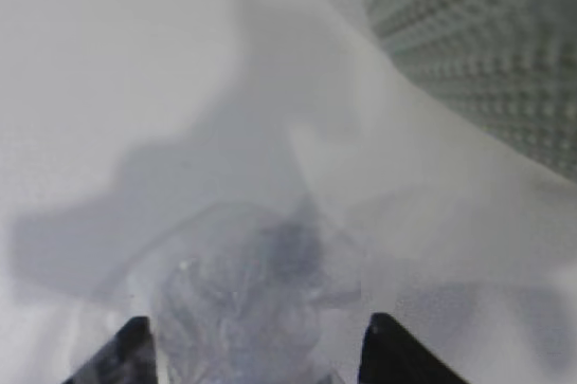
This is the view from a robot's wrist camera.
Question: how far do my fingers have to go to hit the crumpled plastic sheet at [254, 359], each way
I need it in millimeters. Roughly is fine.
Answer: left: 0 / down: 9 / forward: 2

